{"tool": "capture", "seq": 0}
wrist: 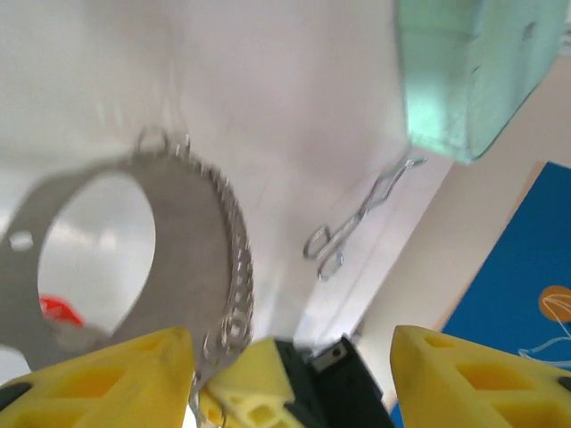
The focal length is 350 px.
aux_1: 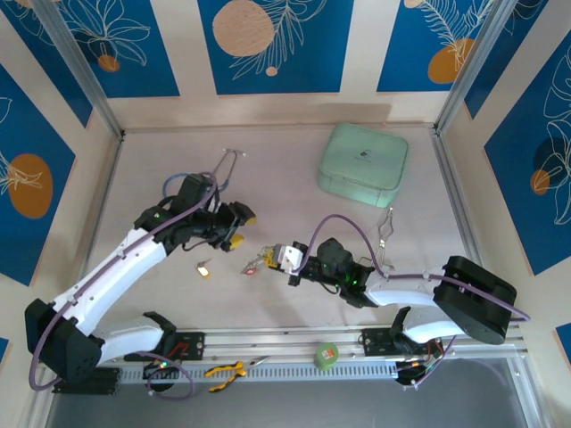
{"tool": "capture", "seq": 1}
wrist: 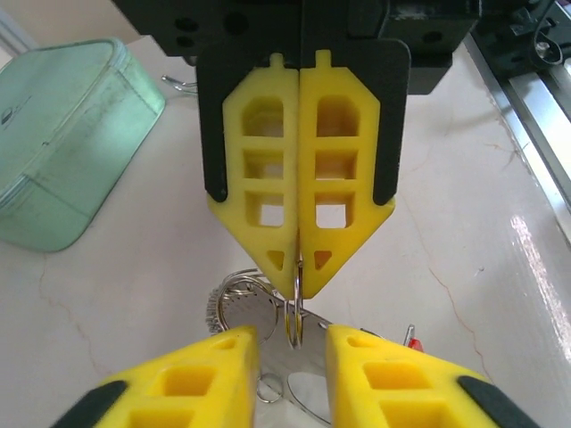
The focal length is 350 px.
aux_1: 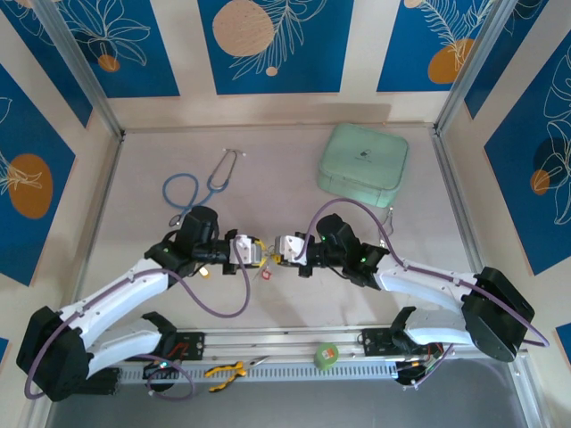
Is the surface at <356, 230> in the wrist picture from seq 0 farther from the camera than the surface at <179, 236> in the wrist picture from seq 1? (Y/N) Y.
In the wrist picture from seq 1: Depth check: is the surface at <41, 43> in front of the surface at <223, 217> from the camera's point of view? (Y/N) N.
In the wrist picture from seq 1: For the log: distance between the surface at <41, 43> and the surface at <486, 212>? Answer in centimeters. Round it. 85 centimetres.
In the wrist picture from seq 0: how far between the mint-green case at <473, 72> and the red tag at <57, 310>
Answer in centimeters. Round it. 42 centimetres.
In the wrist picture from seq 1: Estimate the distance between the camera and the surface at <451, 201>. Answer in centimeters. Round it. 26 centimetres.
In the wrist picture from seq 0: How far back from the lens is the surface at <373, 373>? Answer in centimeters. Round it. 75 centimetres.
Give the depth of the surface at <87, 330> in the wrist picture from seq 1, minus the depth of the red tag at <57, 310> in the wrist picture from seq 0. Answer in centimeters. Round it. 7 centimetres.
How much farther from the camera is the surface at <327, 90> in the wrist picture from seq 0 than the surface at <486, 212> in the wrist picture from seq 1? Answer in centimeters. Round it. 9 centimetres.
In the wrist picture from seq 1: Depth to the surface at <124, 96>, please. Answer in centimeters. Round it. 41 centimetres.
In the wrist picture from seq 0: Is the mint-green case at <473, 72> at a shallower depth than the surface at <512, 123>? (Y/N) Y.
